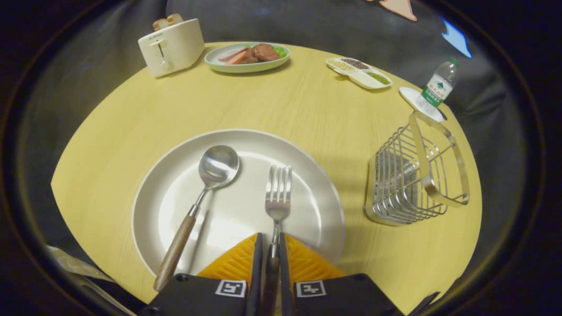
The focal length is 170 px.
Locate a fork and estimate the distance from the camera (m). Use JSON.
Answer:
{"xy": [277, 193], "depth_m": 0.177}

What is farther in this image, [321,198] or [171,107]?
[171,107]

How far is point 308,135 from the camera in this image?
239mm

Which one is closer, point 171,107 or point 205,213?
point 205,213

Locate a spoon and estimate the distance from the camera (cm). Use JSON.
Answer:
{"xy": [199, 203], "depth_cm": 15.3}

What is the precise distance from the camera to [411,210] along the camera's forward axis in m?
0.125

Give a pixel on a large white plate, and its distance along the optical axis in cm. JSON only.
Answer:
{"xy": [314, 193], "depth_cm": 17.6}

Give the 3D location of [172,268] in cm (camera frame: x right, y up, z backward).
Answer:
(-9.0, -10.4, -9.0)

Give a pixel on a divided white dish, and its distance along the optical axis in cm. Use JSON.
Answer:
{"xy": [359, 71], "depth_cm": 34.6}

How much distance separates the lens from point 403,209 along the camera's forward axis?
0.130 meters

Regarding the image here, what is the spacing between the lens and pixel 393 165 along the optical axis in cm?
16.2

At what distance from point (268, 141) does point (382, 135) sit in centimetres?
19.7

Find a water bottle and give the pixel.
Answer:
(439, 86)

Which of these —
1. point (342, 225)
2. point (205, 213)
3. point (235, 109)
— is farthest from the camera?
point (235, 109)

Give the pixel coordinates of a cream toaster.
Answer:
[171,47]

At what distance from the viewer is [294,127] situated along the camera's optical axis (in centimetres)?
24.5

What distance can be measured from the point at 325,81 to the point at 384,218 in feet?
1.028

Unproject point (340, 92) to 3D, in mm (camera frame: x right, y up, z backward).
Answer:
(119, 151, -305)

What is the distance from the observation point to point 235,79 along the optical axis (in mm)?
311

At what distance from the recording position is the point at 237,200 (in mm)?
173

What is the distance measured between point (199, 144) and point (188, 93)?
189mm

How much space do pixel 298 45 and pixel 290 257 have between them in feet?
2.243

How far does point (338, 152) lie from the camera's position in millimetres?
225
